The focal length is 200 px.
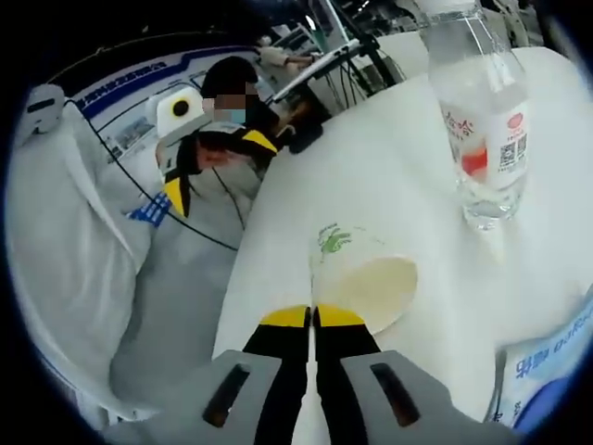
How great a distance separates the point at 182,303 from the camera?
266 mm

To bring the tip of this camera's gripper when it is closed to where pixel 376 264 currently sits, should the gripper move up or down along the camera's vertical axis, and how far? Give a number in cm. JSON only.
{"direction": "up", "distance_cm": 3.0}

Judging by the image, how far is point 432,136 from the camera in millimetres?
211

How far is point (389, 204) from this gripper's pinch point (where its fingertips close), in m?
0.127

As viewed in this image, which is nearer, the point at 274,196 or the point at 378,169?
the point at 378,169

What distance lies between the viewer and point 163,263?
0.280 m

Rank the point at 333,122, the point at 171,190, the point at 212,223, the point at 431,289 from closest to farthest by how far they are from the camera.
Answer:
the point at 431,289
the point at 171,190
the point at 212,223
the point at 333,122

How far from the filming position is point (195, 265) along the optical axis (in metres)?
0.310

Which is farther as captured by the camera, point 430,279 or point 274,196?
point 274,196

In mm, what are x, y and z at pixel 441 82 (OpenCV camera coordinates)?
(65, -65, 61)

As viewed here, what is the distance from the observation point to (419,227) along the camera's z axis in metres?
0.160

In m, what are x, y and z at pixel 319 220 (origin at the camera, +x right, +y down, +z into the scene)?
(0.016, 0.005, 0.261)

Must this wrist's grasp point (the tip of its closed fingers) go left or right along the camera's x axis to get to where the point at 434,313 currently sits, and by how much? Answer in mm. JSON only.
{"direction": "right", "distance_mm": 82}

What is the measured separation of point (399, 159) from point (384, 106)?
0.665ft

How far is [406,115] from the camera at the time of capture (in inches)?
10.93

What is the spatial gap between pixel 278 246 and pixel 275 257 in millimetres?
19

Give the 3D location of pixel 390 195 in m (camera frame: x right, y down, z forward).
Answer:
(0.094, -0.024, 0.207)

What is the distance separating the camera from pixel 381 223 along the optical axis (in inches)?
7.59

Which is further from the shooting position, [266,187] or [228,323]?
[266,187]

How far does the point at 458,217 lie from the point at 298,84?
1.464 feet

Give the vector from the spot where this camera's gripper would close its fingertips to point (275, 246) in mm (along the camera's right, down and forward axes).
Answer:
(-58, -11, 160)

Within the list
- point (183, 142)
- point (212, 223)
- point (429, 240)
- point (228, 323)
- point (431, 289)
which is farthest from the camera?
point (212, 223)

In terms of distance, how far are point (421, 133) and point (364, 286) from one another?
24.4 centimetres

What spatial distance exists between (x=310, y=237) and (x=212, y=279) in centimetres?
21.1

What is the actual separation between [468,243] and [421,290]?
0.184 feet

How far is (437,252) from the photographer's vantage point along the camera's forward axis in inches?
5.31

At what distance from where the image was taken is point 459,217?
0.447 feet
